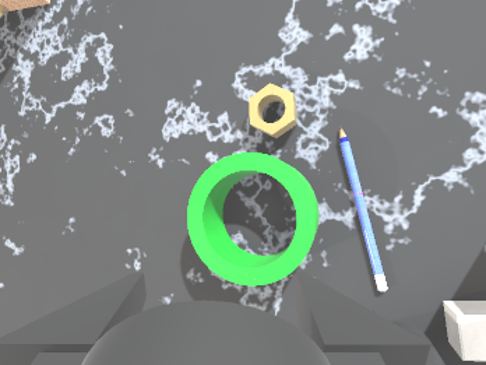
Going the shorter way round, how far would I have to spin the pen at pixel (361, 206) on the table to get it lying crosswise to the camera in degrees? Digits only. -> 76
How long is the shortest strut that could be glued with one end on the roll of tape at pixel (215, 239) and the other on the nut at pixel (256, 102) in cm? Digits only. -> 1.9
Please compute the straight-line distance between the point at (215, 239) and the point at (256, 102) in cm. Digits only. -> 12.3
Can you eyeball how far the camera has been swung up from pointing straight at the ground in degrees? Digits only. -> 16
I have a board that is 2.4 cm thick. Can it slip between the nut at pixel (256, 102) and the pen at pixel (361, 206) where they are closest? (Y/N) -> Y.
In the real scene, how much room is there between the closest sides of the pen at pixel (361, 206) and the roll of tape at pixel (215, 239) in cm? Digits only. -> 3.0
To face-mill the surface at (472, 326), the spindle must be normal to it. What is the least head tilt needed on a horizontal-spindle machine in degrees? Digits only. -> 90
